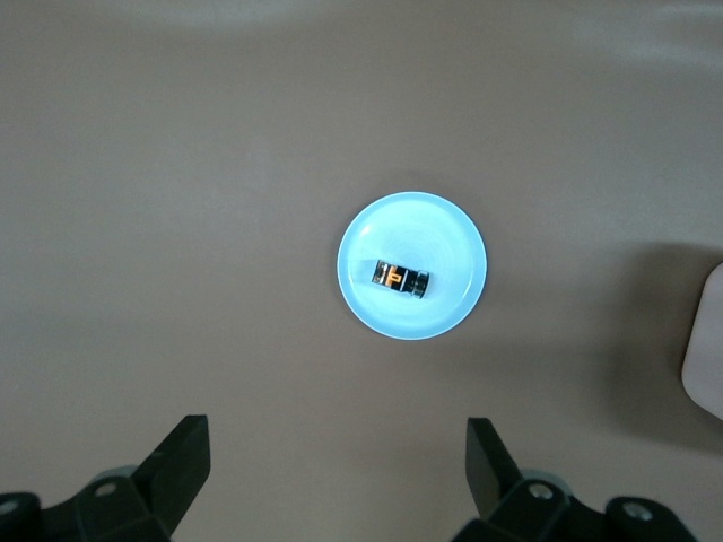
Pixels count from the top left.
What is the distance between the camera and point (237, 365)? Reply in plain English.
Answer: Point (237, 365) is at a depth of 59.0 cm.
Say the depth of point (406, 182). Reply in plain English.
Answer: Measured from the camera, point (406, 182) is 55.7 cm away.
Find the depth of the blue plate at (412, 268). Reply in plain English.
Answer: The blue plate at (412, 268) is at a depth of 56.2 cm.
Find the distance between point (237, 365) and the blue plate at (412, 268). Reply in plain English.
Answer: The distance from point (237, 365) to the blue plate at (412, 268) is 26.8 cm.
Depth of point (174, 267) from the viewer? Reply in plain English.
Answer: By my estimate, point (174, 267) is 58.3 cm from the camera.
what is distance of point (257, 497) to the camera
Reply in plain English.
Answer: The z-distance from the camera to point (257, 497) is 60.4 cm.
